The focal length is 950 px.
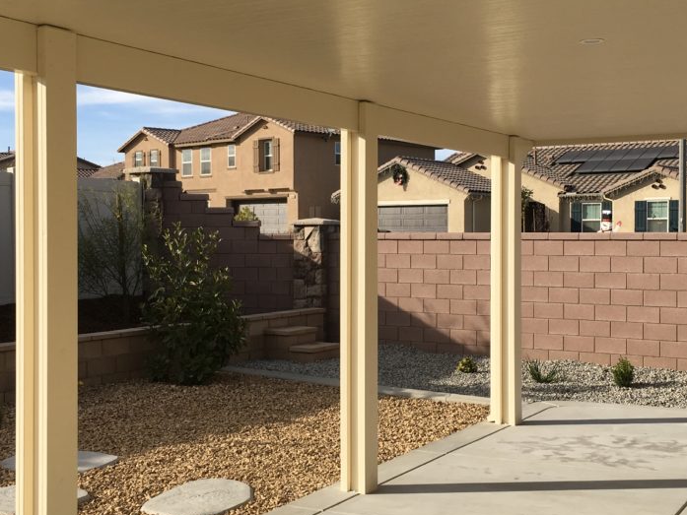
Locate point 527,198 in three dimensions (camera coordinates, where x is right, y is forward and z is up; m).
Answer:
(5.53, 28.21, 1.77)

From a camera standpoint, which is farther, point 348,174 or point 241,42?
point 348,174

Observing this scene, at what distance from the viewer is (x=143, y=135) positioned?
38169mm

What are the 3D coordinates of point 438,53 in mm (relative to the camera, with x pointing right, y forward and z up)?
(439, 4372, 945)

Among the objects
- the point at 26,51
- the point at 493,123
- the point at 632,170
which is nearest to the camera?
the point at 26,51

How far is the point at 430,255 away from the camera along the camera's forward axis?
11.6 metres

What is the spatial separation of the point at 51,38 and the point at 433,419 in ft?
16.6

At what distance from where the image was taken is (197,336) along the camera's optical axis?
949cm

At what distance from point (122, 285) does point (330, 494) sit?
6.23 m

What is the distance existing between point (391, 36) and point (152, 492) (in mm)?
3170

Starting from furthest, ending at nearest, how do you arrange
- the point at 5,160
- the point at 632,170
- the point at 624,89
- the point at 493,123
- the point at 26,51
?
the point at 5,160 → the point at 632,170 → the point at 493,123 → the point at 624,89 → the point at 26,51

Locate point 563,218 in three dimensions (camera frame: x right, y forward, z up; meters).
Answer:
(6.78, 28.95, 1.22)

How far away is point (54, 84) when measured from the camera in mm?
3732

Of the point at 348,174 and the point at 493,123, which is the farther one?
the point at 493,123

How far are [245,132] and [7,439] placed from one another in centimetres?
2648

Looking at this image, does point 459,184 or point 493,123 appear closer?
point 493,123

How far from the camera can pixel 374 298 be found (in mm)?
5841

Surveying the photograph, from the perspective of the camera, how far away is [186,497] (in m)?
5.50

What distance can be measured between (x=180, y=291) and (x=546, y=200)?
68.5ft

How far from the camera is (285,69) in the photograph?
4.79 meters

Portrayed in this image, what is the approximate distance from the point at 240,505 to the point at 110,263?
6.52m

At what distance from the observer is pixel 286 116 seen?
528 centimetres

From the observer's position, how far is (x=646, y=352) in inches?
396
